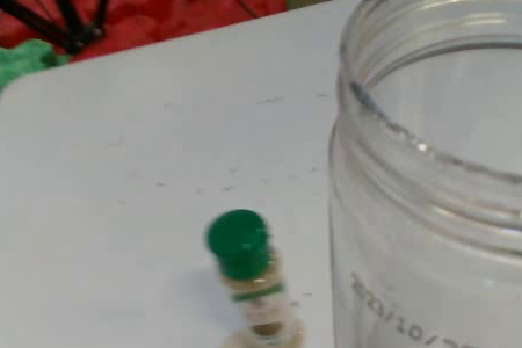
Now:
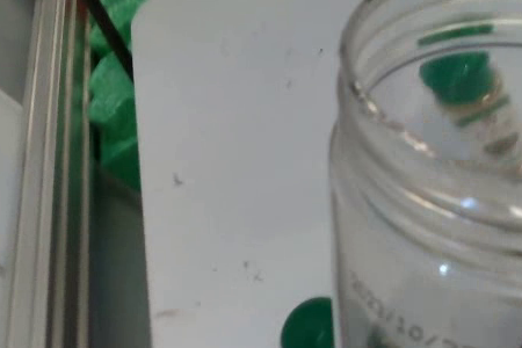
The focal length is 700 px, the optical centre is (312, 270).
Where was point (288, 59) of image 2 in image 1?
[131, 179]
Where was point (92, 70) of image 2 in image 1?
out of view
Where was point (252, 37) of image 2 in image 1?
[108, 147]
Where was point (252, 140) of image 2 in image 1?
[69, 241]
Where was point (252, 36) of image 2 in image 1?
[108, 146]
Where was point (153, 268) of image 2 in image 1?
out of view
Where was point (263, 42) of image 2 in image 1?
[117, 156]
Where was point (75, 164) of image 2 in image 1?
out of view
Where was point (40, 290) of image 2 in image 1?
out of view
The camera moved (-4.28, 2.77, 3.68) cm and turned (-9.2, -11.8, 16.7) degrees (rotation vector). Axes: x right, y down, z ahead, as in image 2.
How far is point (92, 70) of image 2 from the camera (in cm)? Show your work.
In image 1: out of view, so can't triangulate
Estimated depth ≈ 90.9 cm
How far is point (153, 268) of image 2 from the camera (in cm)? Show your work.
In image 1: out of view, so can't triangulate
Estimated depth ≈ 54.9 cm
